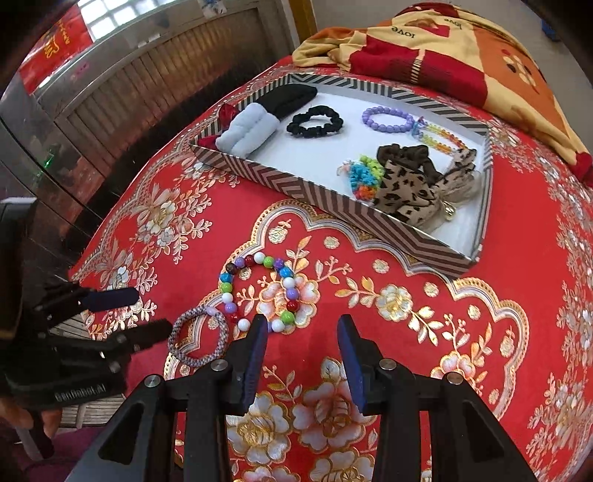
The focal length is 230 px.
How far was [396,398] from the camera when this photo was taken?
59 mm

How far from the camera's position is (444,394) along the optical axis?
0.058 m

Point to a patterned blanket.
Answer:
[445, 48]

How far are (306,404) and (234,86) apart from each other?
72.2 centimetres

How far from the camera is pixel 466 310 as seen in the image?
0.142 m

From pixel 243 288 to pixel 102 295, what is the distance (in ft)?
0.434

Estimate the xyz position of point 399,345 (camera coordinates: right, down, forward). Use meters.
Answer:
(0.072, 0.059, 0.145)

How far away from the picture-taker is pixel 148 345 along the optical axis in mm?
129

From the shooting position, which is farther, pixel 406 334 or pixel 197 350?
pixel 197 350

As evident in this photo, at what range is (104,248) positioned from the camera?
259 millimetres

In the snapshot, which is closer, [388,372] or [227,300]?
[388,372]

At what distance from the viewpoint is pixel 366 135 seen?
0.236 meters

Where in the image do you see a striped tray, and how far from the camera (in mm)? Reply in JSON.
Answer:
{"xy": [308, 189], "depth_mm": 179}

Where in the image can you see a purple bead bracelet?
[389,119]

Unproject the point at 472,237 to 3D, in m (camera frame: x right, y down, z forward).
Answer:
(0.149, -0.022, 0.154)

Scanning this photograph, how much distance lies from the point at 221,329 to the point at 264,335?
0.228 feet

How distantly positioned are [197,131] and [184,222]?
0.711 feet

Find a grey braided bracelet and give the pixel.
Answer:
[198,337]

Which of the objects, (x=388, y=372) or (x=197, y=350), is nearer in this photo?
(x=388, y=372)

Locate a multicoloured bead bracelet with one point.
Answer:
[259, 293]

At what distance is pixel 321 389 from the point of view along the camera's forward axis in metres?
0.143

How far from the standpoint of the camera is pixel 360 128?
0.798 ft

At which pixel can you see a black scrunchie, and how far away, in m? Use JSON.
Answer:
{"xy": [315, 120], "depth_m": 0.265}
